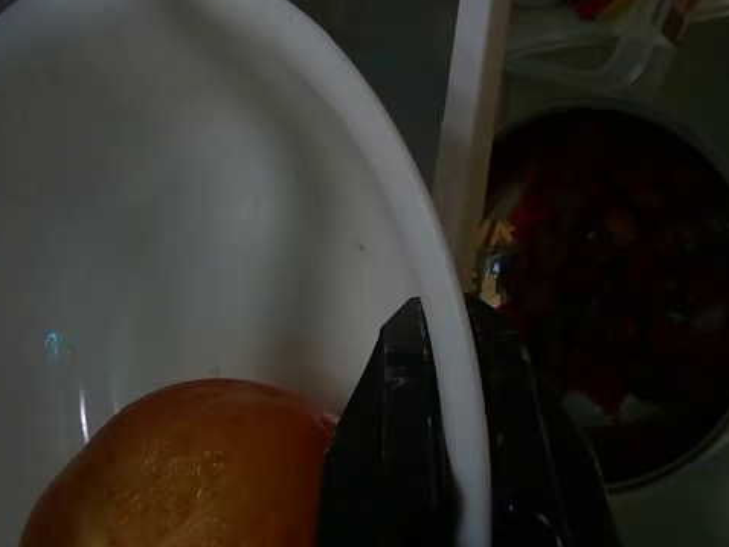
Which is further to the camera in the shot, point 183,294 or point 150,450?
point 183,294

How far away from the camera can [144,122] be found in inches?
5.73

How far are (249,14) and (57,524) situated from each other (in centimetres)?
9.5

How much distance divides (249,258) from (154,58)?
1.94 inches

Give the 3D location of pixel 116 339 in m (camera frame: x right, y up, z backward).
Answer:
(-0.068, -0.018, -0.174)

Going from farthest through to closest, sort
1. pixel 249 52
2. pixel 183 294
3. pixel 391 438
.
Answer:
pixel 183 294 → pixel 249 52 → pixel 391 438

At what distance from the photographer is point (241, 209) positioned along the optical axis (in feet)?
0.48

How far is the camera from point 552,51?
0.30 m

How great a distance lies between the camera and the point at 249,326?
0.15 m

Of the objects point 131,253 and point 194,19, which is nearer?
point 194,19

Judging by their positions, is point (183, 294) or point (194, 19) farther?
point (183, 294)

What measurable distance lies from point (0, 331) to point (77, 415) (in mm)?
31

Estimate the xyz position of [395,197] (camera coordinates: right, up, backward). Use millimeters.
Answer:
(4, 9, -73)

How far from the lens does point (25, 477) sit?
0.18m

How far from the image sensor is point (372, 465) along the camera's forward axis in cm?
6.8

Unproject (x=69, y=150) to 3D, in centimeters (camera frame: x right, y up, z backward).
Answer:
(-7.3, 3.1, -15.3)

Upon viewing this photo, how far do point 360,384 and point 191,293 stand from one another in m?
0.10

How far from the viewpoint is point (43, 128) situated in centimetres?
14.9

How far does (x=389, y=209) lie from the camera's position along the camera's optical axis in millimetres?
74

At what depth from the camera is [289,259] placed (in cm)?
14.0

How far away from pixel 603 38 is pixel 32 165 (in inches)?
9.61

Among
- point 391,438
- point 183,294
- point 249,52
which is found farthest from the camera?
point 183,294

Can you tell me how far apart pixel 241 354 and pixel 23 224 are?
6.9 cm
